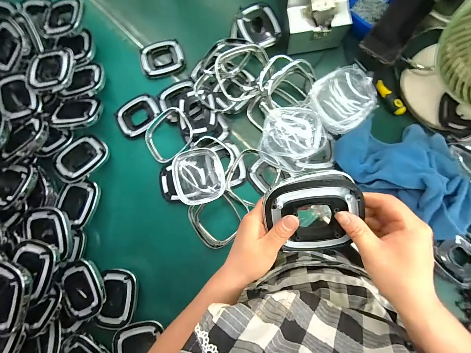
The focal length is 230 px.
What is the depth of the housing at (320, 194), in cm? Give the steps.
Opposite edges: (263, 210), (365, 210)
Physical span ≈ 12.4 cm
Span in pixels = 365 − 263 = 102 px
Distance = focal length × physical span ÷ span in pixels = 230 × 12.4 ÷ 102 = 28.0 cm
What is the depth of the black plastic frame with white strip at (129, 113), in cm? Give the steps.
Opposite edges: (119, 127), (158, 104)
Physical span ≈ 10.9 cm
Span in pixels = √((158 − 119)² + (127 − 104)²) = 45 px
Distance = focal length × physical span ÷ span in pixels = 230 × 10.9 ÷ 45 = 55.7 cm
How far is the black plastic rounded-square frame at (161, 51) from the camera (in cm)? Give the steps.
Opposite edges: (140, 64), (183, 52)
Physical span ≈ 10.9 cm
Span in pixels = √((183 − 140)² + (64 − 52)²) = 45 px
Distance = focal length × physical span ÷ span in pixels = 230 × 10.9 ÷ 45 = 55.7 cm
